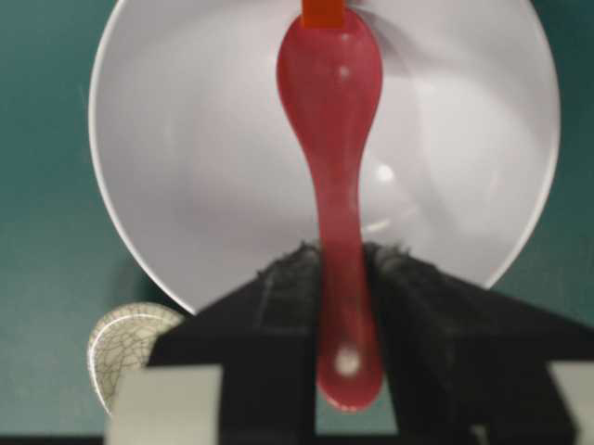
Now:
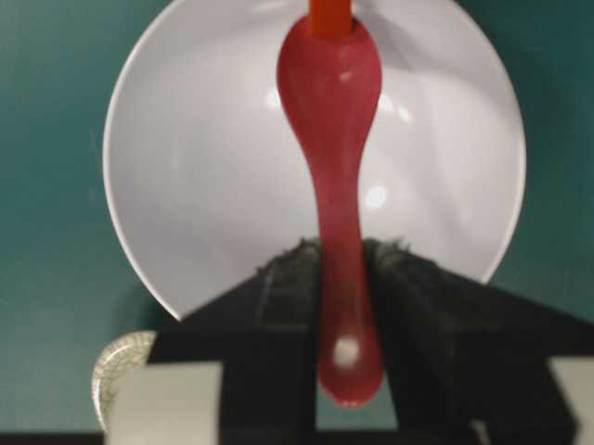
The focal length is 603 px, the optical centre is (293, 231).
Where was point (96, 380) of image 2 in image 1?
[92, 351]
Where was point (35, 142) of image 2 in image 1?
[17, 101]
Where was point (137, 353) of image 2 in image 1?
[134, 325]
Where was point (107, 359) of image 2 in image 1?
[102, 330]
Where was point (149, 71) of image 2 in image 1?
[137, 28]
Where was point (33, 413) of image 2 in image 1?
[28, 382]
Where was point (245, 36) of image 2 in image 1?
out of view
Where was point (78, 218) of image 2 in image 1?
[66, 183]
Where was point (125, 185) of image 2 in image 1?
[114, 155]
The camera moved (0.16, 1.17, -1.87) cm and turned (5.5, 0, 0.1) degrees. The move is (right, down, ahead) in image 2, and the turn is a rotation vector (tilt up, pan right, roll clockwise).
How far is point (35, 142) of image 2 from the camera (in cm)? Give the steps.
Same point in image 1: (17, 101)
Lens distortion: small
Without the rotation = (17, 101) rotated by (-5.5, 0, -0.1) degrees = (21, 161)
Disparity in y = 161 - 142 = 19 px
Pixels from centre = 161 - 231 = -70 px
Depth = (focal length * move down - pixels from centre * move ahead) / disparity = (603 * 1.17 - (-70) * (-1.87)) / 19 = (705.51 - 130.9) / 19 = 574.61 / 19 = 30.2 cm
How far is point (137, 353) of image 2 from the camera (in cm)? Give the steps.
Same point in image 1: (134, 325)
Lens distortion: small
Without the rotation = (134, 325) rotated by (-5.5, 0, -0.1) degrees = (131, 386)
Disparity in y = 386 - 353 = 33 px
Pixels from centre = 386 - 231 = 155 px
Depth = (focal length * move down - pixels from centre * move ahead) / disparity = (603 * 1.17 - 155 * (-1.87)) / 33 = (705.51 - (-289.85)) / 33 = 995.36 / 33 = 30.2 cm
